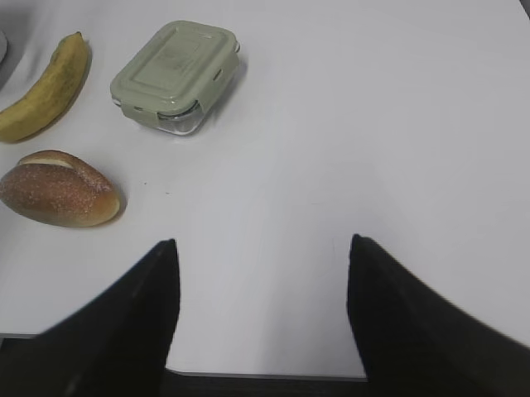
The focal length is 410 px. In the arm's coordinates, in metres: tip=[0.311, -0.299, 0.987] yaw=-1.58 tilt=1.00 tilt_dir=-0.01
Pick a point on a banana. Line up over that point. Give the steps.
Banana: at (50, 95)
Going straight down, the gripper lands at: (258, 378)
Error right in the picture ≈ -0.234 m
Error up in the picture ≈ 0.302 m
Picture right, in the arm's axes = (cos(yaw), sin(yaw)) = (cos(-1.58), sin(-1.58)) = (-0.009, -1.000)
Picture up, in the arm's axes = (-sin(yaw), cos(yaw)) = (1.000, -0.009)
Move = error right × picture right + error up × picture up = -0.234 × (-0.009, -1.000) + 0.302 × (1.000, -0.009) = (0.304, 0.231) m
New position = tip + move = (0.311, -0.299) + (0.304, 0.231) = (0.615, -0.068) m
Distance to move = √(0.304² + 0.231²) = 0.382 m
Lined up before the move (within 0.02 m)? 0.382 ≥ 0.02, so no
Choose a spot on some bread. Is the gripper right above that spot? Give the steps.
Bread: at (52, 188)
Going straight down, the gripper lands at: (258, 378)
Error right in the picture ≈ -0.177 m
Error up in the picture ≈ 0.150 m
Picture right, in the arm's axes = (cos(yaw), sin(yaw)) = (cos(-1.58), sin(-1.58)) = (-0.009, -1.000)
Picture up, in the arm's axes = (-sin(yaw), cos(yaw)) = (1.000, -0.009)
Move = error right × picture right + error up × picture up = -0.177 × (-0.009, -1.000) + 0.150 × (1.000, -0.009) = (0.152, 0.176) m
New position = tip + move = (0.311, -0.299) + (0.152, 0.176) = (0.463, -0.123) m
Distance to move = √(0.152² + 0.176²) = 0.233 m
Lined up (within 0.02 m)? 0.233 ≥ 0.02, so no
